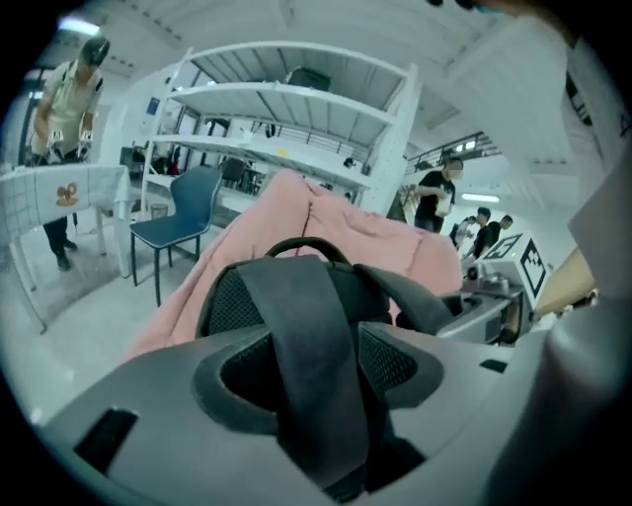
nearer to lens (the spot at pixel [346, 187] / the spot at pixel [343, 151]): the spot at pixel [346, 187]
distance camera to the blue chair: 0.8m
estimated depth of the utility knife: no utility knife in this image
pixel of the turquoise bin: turquoise bin not found
